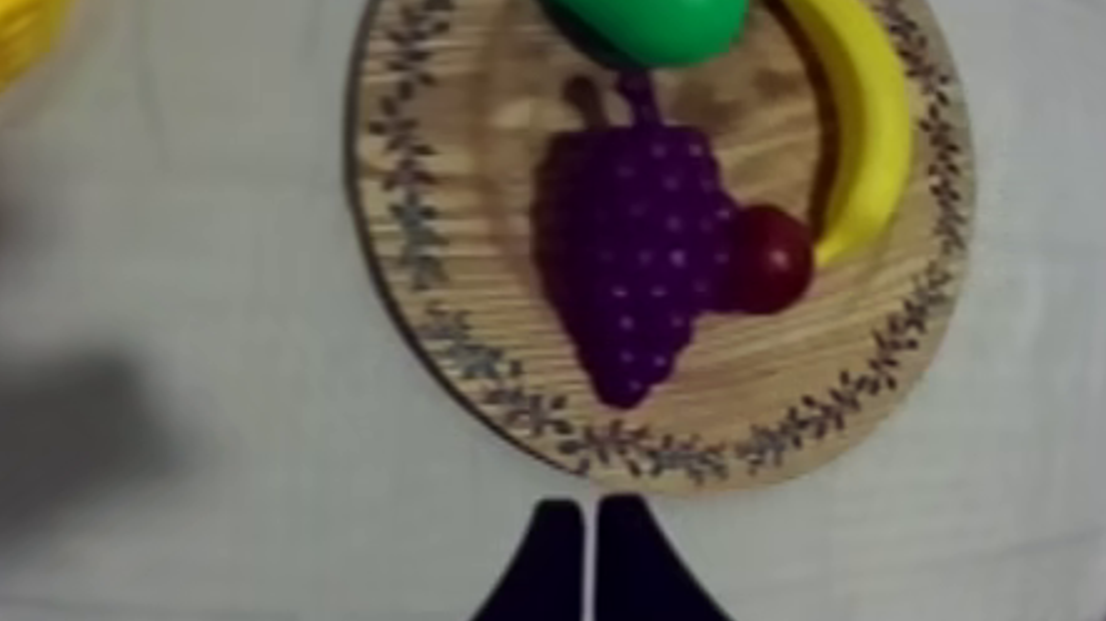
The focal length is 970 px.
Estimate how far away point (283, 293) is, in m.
0.39
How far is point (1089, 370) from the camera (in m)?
0.53
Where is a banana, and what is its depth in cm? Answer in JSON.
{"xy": [840, 26], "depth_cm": 44.7}
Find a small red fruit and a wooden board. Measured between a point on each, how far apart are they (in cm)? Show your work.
Small red fruit: pixel (770, 273), depth ≈ 41.5 cm
Wooden board: pixel (787, 385), depth ≈ 45.2 cm
Gap in the image plane ≈ 5.5 cm
Depth gap = 45.2 - 41.5 = 3.7 cm
Straight-line distance = sqrt(gap in the image plane^2 + depth gap^2) = sqrt(5.5^2 + 3.7^2) = 6.6 cm
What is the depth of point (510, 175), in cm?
42.6
